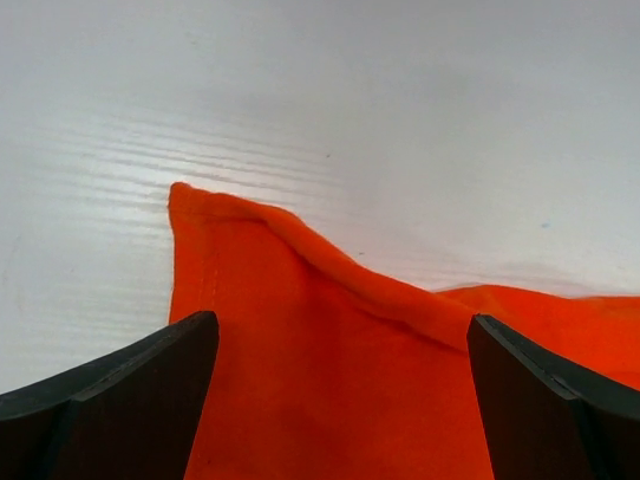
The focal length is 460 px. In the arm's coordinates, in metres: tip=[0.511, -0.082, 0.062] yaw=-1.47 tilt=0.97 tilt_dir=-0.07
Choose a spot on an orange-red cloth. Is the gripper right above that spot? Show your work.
Orange-red cloth: pixel (340, 435)
Going straight down, the gripper lands at: (322, 319)
Error right in the picture ≈ 0.007 m
Error up in the picture ≈ -0.046 m
Picture right, in the arm's axes = (cos(yaw), sin(yaw)) = (cos(-1.47), sin(-1.47)) = (0.101, -0.995)
Picture up, in the arm's axes = (-sin(yaw), cos(yaw)) = (0.995, 0.101)
Move = error right · picture right + error up · picture up = 0.007 · (0.101, -0.995) + (-0.046) · (0.995, 0.101) = (-0.045, -0.012) m
New position = tip + move = (0.511, -0.082) + (-0.045, -0.012) = (0.466, -0.094) m
Distance to move = √((-0.045)² + (-0.012)²) = 0.047 m
Lined up (within 0.02 m)? 0.047 ≥ 0.02, so no
